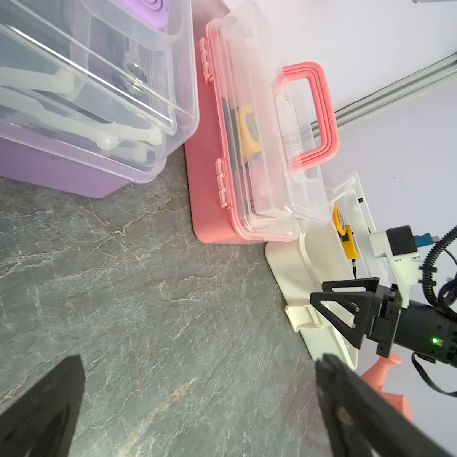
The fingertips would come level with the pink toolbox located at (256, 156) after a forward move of 22 centimeters.
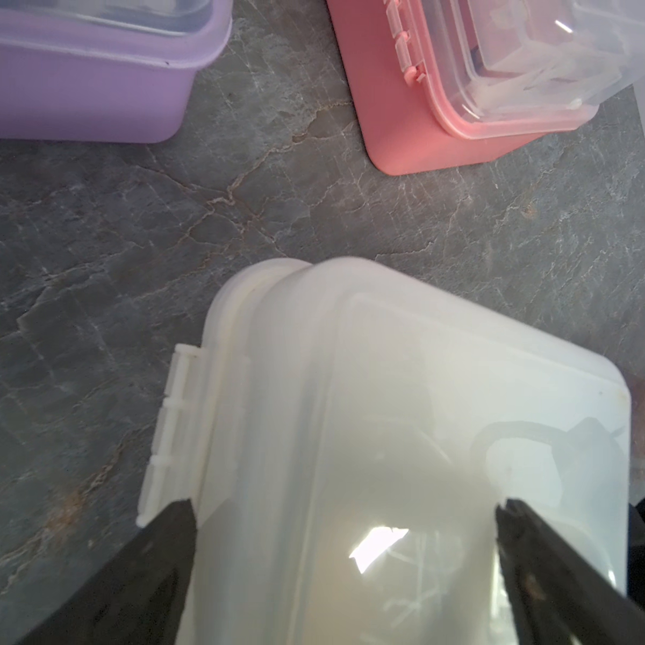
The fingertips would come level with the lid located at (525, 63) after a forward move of 14 centimeters.
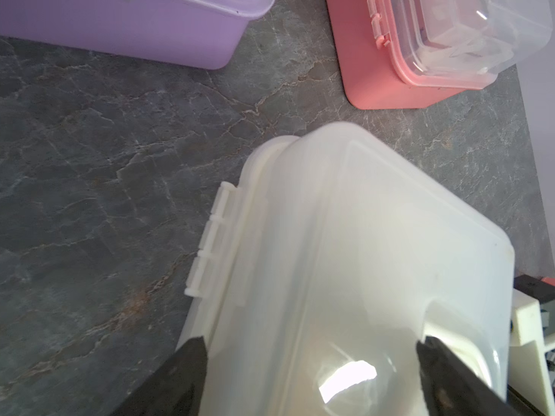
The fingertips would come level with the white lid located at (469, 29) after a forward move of 15 centimeters.
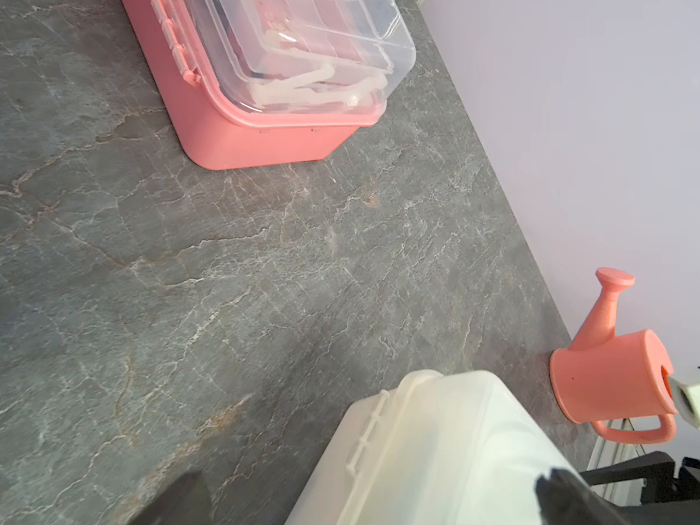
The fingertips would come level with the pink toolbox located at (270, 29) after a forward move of 18 centimeters.
